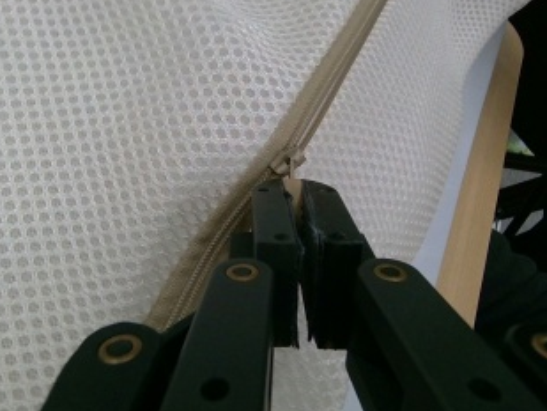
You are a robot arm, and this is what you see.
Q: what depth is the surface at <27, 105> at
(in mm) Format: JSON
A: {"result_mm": 107}
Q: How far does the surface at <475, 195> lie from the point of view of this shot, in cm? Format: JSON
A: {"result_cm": 26.3}
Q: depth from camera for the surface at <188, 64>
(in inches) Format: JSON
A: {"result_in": 4.7}
